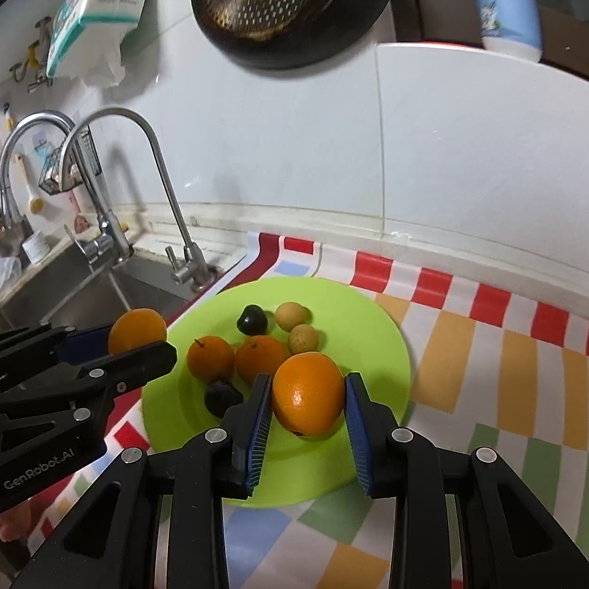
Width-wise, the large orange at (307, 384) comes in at 3 cm.
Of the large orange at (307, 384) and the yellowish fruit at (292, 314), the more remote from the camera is the yellowish fruit.
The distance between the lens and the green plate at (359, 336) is 24 cm.
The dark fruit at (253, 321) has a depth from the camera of 25 cm.
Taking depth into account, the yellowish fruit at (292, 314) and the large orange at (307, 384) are 15 cm apart.
